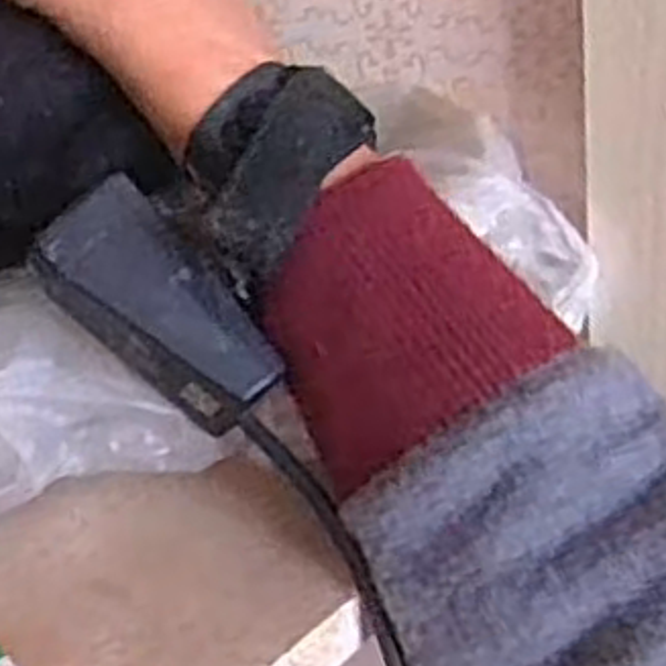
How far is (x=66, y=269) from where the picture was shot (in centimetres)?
32.5

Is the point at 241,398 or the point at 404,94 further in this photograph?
the point at 404,94

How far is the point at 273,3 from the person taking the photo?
1.442ft

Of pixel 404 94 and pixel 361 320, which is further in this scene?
pixel 404 94

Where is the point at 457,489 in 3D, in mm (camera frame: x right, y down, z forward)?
(28, 35, 298)

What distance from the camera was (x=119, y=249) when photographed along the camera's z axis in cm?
32.4

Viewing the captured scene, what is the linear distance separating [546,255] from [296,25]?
0.426 ft

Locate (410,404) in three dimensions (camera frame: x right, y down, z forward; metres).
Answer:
(0.018, 0.016, 0.306)

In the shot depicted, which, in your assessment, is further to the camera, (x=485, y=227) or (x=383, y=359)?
(x=485, y=227)

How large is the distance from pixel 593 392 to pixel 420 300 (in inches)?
1.77

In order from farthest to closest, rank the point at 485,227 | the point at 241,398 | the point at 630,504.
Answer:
the point at 485,227, the point at 241,398, the point at 630,504

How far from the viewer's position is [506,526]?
29.4 centimetres

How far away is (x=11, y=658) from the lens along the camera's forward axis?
0.300 meters

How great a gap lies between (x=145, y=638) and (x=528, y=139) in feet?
0.629

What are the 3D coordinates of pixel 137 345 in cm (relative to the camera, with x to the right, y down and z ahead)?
(-5.0, 0.3, 32.9)

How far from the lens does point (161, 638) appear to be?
309mm

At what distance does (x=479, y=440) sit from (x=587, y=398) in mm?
28

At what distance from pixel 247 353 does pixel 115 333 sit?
0.034 meters

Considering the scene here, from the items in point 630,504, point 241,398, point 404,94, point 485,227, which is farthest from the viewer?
point 404,94

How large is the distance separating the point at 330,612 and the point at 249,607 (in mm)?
20

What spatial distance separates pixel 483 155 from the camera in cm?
37.7

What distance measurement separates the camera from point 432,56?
1.335 ft

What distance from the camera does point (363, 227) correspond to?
32.0 cm
